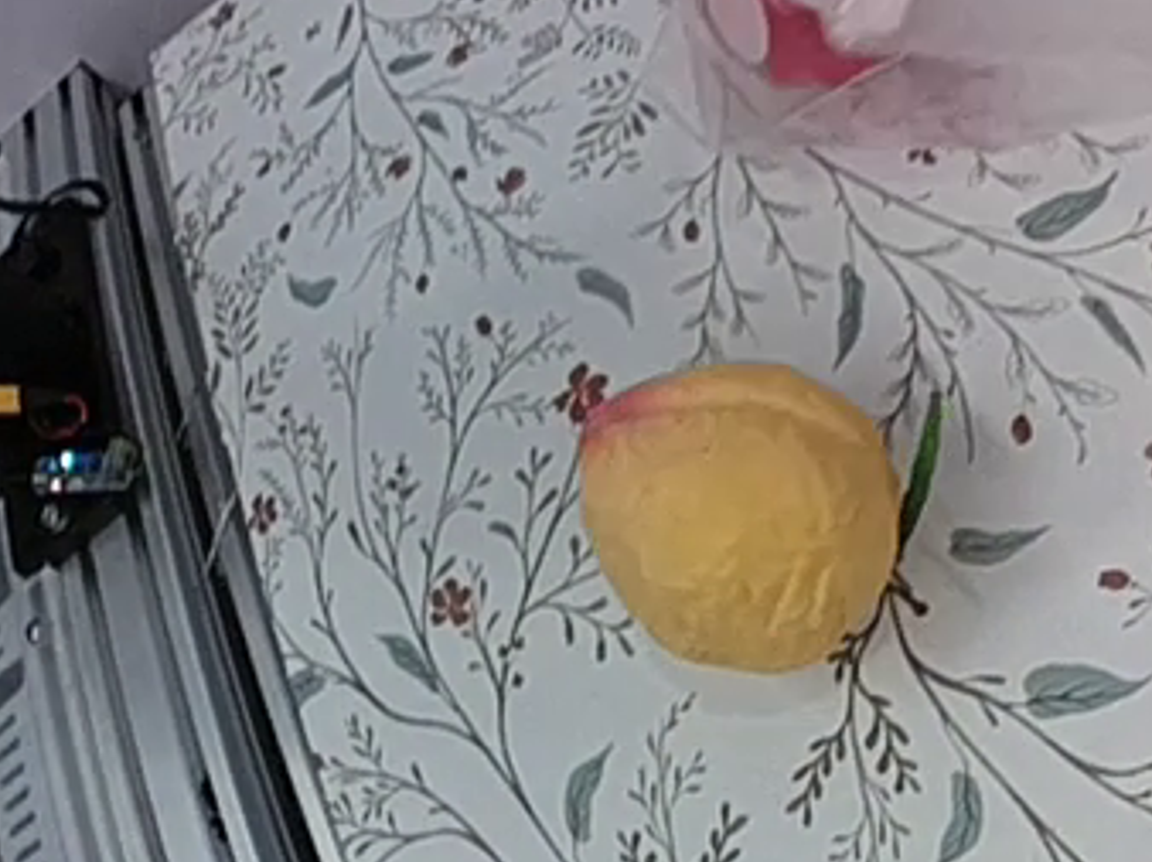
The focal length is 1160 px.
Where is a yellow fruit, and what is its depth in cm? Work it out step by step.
Pixel: (737, 482)
Endpoints: (587, 519), (898, 519)
Size in pixels = 898 - 587 = 311 px
Actual size ≈ 7.0 cm
Distance = focal length · actual size / size in pixels = 1160 · 7.0 / 311 = 26.1 cm
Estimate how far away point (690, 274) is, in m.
0.367
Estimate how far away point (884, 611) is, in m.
0.304
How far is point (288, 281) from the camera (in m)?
0.436
